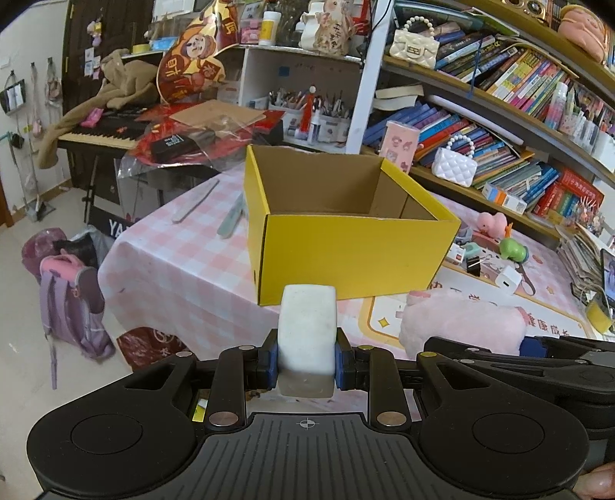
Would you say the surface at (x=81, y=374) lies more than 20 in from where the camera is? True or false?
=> true
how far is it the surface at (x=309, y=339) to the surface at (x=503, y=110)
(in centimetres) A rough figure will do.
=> 91 cm
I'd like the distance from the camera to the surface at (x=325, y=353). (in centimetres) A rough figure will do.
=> 12 cm
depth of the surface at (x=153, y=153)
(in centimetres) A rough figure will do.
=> 57 cm
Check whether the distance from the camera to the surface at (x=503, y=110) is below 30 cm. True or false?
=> false
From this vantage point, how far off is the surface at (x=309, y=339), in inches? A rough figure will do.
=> 5 in
